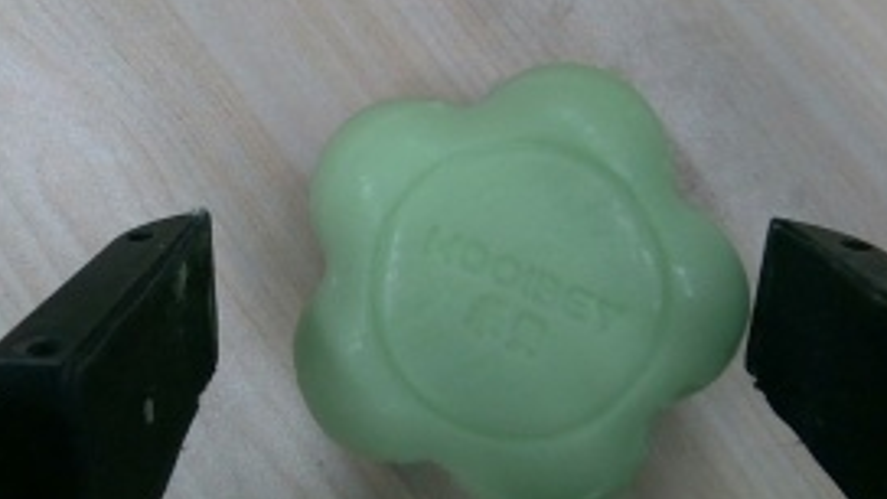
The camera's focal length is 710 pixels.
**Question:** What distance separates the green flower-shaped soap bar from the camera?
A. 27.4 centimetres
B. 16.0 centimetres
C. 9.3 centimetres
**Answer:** C

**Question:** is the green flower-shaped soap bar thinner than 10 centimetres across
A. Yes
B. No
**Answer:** A

